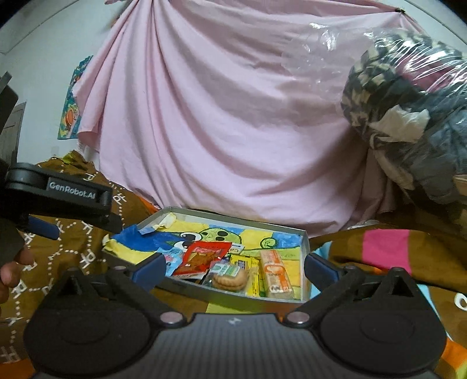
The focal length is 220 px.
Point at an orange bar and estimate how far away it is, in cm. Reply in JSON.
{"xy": [275, 275], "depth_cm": 30.6}
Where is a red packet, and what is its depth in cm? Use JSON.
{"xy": [204, 256], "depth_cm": 37.9}
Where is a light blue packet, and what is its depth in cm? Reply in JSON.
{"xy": [172, 256], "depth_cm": 36.0}
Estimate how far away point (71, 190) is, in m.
0.111
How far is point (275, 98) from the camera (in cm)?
50.4
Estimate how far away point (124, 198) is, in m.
0.425
